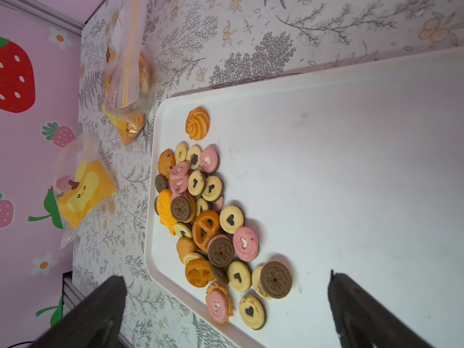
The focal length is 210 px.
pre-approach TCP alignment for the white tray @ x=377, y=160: 4.7 inches right, 0.7 inches up
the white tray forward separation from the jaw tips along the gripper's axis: 3.7 inches
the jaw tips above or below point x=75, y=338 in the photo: above
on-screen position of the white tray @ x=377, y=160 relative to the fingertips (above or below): above
